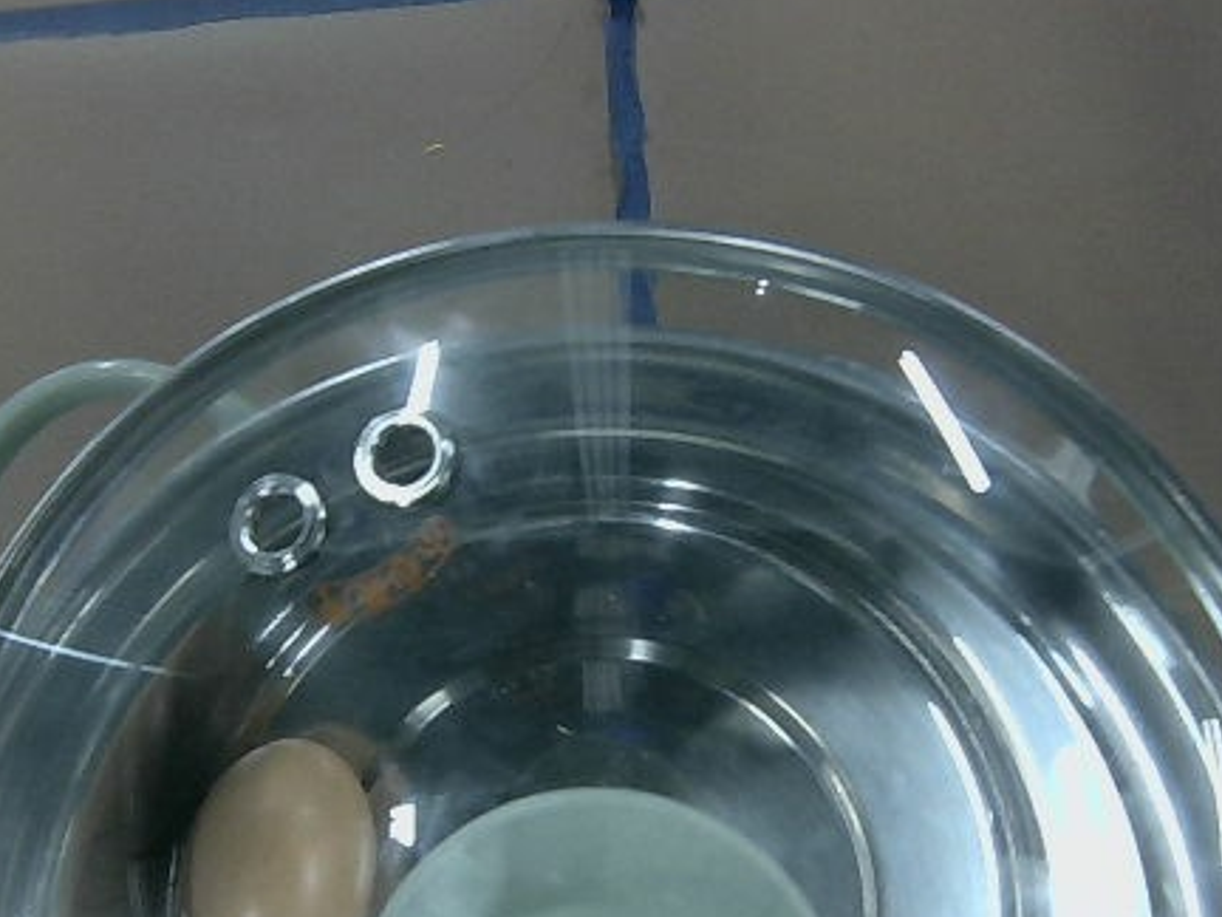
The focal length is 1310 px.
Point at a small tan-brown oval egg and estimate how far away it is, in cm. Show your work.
Pixel: (278, 870)
Opposite edges: (185, 873), (374, 873)
Apparent size = 374 - 185 = 189 px
Real size ~ 4.0 cm
Distance from the camera = focal length * real size / apparent size = 1310 * 4.0 / 189 = 27.7 cm
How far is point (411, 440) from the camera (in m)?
0.237
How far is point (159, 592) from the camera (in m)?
0.238
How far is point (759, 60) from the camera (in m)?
0.358
